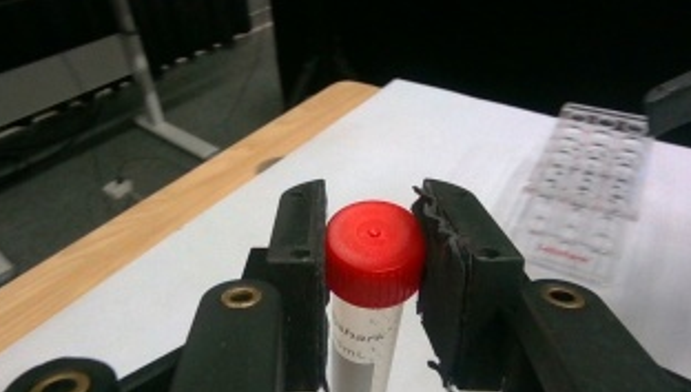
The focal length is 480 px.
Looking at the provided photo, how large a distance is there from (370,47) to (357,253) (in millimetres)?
1412

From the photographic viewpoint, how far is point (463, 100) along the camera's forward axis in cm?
65.0

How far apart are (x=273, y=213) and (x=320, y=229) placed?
1.284ft

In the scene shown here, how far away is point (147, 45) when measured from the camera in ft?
7.24

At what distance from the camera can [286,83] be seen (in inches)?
65.46

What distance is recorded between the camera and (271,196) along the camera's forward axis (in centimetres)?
49.6

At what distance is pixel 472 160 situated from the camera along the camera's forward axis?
534 mm

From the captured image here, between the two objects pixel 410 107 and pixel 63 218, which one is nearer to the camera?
pixel 410 107

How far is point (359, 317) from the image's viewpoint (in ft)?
0.32

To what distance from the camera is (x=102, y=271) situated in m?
0.44

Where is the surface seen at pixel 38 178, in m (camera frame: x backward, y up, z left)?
(-1.655, 0.063, 1.086)

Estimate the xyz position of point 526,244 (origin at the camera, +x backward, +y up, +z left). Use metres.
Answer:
(-0.413, -0.042, -0.153)

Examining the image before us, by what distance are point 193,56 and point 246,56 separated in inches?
10.50

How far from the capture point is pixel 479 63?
45.34 inches

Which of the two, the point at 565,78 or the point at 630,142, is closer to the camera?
the point at 630,142

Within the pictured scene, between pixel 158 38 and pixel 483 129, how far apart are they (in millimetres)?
2067

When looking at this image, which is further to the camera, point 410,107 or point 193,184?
point 410,107

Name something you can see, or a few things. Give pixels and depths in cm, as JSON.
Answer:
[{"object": "red cap", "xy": [373, 253], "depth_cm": 8.9}, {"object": "held tube", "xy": [368, 293], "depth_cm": 8.9}]
